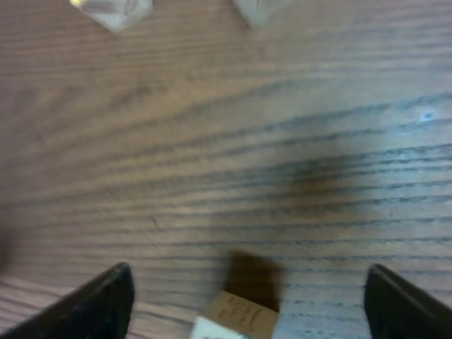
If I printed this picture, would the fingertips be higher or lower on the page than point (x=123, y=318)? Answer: higher
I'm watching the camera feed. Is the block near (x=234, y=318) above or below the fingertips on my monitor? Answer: below
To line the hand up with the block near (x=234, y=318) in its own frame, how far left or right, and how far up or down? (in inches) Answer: 0.2in to the left; 1.6in down
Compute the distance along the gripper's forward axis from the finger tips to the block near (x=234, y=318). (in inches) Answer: 0.7in
